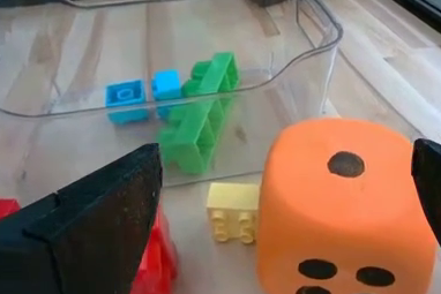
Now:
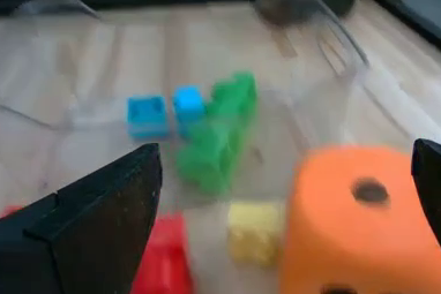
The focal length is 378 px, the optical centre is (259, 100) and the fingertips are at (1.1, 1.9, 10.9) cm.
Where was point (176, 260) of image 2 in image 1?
[153, 243]
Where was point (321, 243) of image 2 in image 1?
[296, 221]
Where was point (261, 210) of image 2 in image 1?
[242, 188]
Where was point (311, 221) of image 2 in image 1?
[284, 198]
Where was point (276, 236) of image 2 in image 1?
[257, 215]
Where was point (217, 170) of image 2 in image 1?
[197, 150]
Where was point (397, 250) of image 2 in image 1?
[375, 224]
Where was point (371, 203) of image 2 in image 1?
[348, 178]
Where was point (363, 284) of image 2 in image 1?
[341, 259]
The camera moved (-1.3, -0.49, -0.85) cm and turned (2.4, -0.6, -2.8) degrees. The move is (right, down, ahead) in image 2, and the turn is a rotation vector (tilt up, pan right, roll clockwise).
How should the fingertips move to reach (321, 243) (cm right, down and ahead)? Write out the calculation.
In image 1: (296, 221)
Lens distortion: small
Without the rotation = (296, 221) rotated by (-2.4, 0.6, 2.8) degrees = (294, 241)
Disparity in x = 294 - 321 = -27 px
Pixels from centre = 294 - 259 = 35 px
Depth = (focal length * move right - pixels from centre * move ahead) / disparity = (378 * (-1.3) - 35 * (-0.85)) / (-27) = (-491.4 - (-29.75)) / (-27) = -461.65 / (-27) = 17.1 cm
Right of the camera = (x - centre x) * depth / focal length = (321 - 259) * 17.1 / 378 = 2.8 cm
Down from the camera = (y - centre y) * depth / focal length = (243 - 100) * 17.1 / 378 = 6.5 cm
From the fingertips = (right, down, depth) - fingertips = (2.8, 6.5, 17.1) - (1.1, 1.9, 10.9) = (1.7, 4.6, 6.2) cm
Between the fingers? no
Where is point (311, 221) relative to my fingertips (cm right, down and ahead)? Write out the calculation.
In image 1: (284, 198)
Lens distortion: small
Without the rotation = (284, 198) rotated by (-2.4, 0.6, 2.8) degrees = (283, 216)
Disparity in x = 283 - 311 = -28 px
Pixels from centre = 283 - 259 = 24 px
Depth = (focal length * move right - pixels from centre * move ahead) / disparity = (378 * (-1.3) - 24 * (-0.85)) / (-28) = (-491.4 - (-20.4)) / (-28) = -471 / (-28) = 16.8 cm
Right of the camera = (x - centre x) * depth / focal length = (311 - 259) * 16.8 / 378 = 2.3 cm
Down from the camera = (y - centre y) * depth / focal length = (221 - 100) * 16.8 / 378 = 5.4 cm
From the fingertips = (right, down, depth) - fingertips = (2.3, 5.4, 16.8) - (1.1, 1.9, 10.9) = (1.2, 3.5, 5.9) cm
Between the fingers? no
